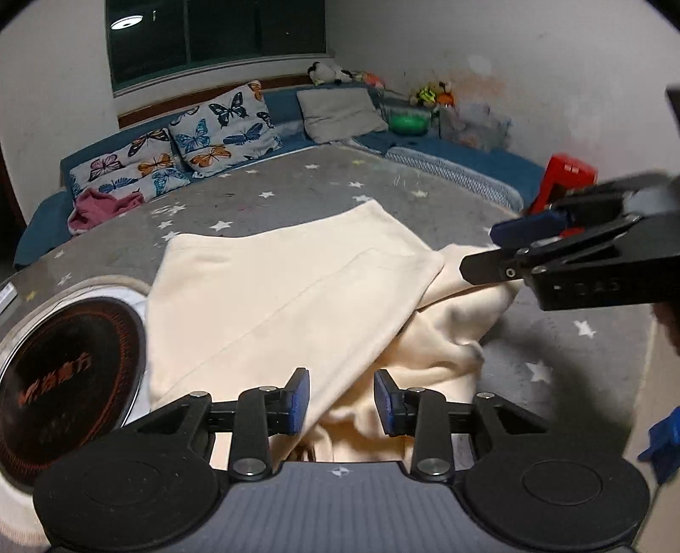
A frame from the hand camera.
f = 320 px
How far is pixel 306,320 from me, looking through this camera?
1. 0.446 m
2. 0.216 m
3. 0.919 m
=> 2
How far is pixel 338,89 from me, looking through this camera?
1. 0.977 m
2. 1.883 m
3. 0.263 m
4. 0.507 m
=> 2
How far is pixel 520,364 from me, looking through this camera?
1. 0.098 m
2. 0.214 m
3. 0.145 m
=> 2
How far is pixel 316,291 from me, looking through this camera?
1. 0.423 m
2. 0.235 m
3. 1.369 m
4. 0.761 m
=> 2
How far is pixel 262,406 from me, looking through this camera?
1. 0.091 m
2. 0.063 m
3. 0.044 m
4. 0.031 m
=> 1
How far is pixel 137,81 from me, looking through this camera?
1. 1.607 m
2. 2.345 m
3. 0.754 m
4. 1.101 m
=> 1
